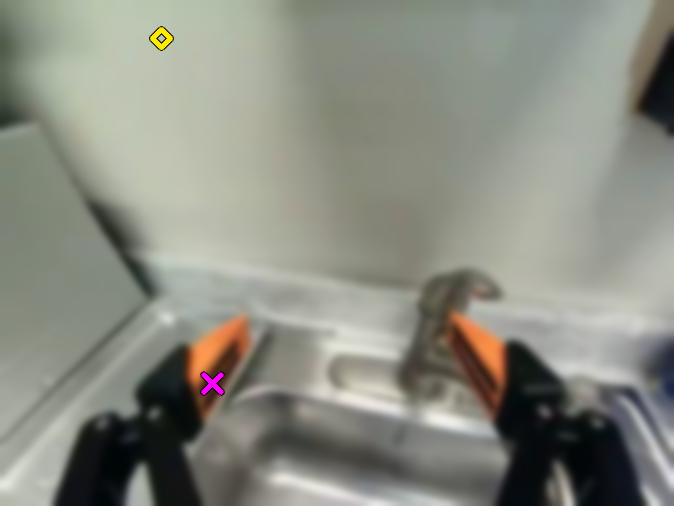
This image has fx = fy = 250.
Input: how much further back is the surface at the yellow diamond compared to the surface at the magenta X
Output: around 5.0 inches
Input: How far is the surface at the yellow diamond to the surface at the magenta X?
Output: around 14.0 inches
